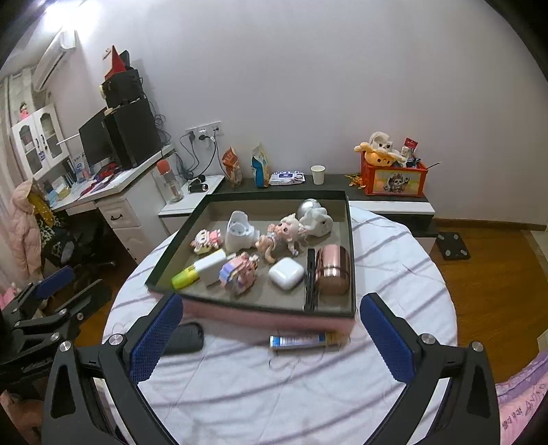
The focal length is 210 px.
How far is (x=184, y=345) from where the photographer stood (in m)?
0.23

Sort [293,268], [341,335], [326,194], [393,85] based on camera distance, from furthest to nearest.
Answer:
[393,85] > [326,194] > [293,268] > [341,335]

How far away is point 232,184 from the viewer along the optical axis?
4.040 feet

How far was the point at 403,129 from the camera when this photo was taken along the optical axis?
3.074 feet

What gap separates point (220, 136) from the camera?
117.1cm

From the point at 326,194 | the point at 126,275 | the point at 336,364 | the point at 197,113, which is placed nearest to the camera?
the point at 336,364

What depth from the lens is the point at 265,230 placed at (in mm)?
391

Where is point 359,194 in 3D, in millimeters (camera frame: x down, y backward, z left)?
(-145, -1001, -428)

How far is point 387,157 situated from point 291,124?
0.54m

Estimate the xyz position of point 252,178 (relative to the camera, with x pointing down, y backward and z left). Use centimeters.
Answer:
(-27.8, -130.5, 13.1)

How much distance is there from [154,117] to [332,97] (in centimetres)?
108.9

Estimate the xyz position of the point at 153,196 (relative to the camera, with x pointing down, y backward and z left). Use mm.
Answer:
(-157, -1066, 684)

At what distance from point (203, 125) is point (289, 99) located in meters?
0.53

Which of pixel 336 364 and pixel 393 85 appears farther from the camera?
pixel 393 85

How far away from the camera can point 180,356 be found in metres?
0.22

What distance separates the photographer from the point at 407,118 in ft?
2.92

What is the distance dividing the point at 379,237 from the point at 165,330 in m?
0.34

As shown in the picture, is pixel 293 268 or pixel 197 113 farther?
pixel 197 113

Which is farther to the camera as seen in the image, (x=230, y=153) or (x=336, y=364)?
(x=230, y=153)

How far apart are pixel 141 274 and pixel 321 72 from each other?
111.2 centimetres

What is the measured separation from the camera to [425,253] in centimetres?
28.4

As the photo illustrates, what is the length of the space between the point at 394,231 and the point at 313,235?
0.500 ft

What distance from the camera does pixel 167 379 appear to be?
192 mm
